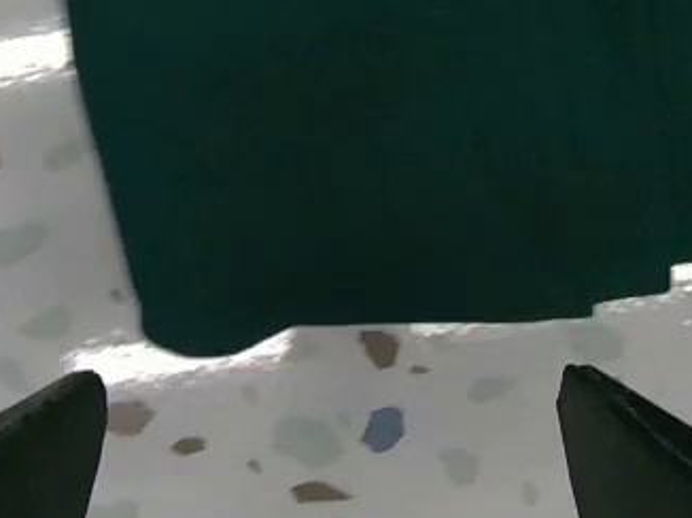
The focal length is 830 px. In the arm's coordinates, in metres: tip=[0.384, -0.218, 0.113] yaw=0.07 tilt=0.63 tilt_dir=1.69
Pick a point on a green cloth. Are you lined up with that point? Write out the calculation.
Green cloth: at (472, 24)
Going straight down, the gripper lands at: (350, 293)
Gap right in the picture: about 0.029 m
Gap up in the picture: about 0.066 m
Picture right, in the arm's axes = (cos(yaw), sin(yaw)) = (cos(0.07), sin(0.07)) = (0.998, 0.070)
Picture up, in the arm's axes = (-sin(yaw), cos(yaw)) = (-0.070, 0.998)
Move = gap right * picture right + gap up * picture up = 0.029 * (0.998, 0.070) + 0.066 * (-0.070, 0.998) = (0.024, 0.068) m
New position = tip + move = (0.384, -0.218) + (0.024, 0.068) = (0.408, -0.150) m
Length of the move = sqrt(0.024^2 + 0.068^2) = 0.072 m
Lined up (within 0.02 m)? 0.072 >= 0.02, so no
